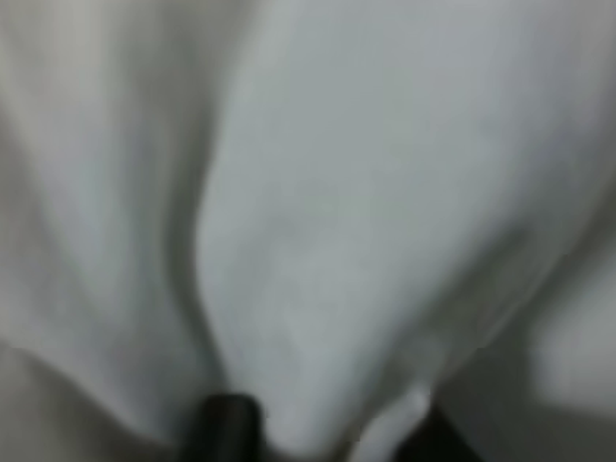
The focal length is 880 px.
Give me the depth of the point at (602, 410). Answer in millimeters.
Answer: 111 mm
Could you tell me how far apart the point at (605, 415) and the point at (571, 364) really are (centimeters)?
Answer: 0.8 cm
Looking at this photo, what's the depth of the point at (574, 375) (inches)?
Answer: 4.4 in
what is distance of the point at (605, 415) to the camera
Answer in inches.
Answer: 4.4 in
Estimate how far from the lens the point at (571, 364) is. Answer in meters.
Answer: 0.111 m
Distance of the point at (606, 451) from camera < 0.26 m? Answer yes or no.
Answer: yes
